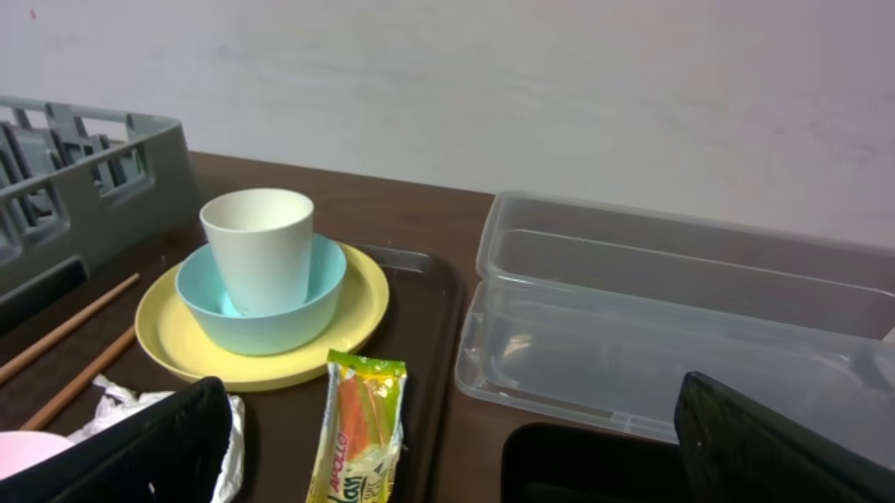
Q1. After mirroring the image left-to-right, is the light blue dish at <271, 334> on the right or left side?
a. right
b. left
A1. a

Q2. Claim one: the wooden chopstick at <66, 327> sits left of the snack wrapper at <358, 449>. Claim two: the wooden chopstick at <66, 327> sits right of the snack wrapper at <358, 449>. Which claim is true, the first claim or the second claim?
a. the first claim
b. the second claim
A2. a

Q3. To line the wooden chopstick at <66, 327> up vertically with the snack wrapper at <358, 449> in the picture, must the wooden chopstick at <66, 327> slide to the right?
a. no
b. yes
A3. b

